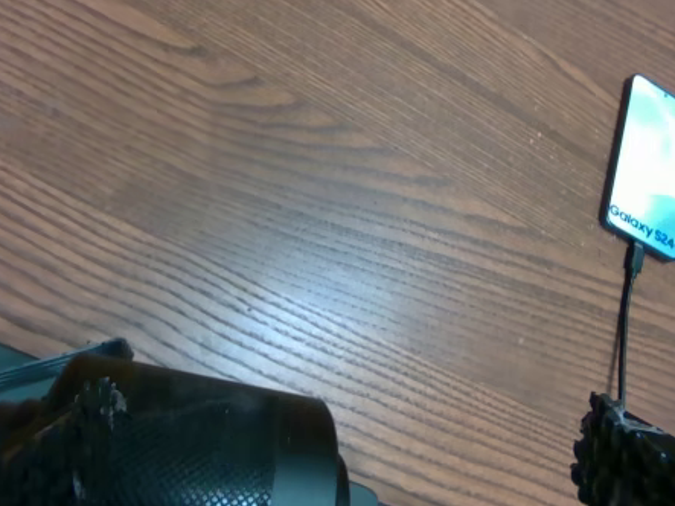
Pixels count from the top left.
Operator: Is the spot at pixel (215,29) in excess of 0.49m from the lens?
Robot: No
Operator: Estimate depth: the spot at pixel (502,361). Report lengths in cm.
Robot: The camera is 31.7cm from the spot at pixel (502,361).
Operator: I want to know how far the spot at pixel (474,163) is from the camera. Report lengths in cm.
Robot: About 35.0cm.
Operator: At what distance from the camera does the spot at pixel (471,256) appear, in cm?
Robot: It's 33.0cm away.
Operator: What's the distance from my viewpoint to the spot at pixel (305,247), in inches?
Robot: Approximately 11.7in.
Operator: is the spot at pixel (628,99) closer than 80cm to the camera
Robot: Yes
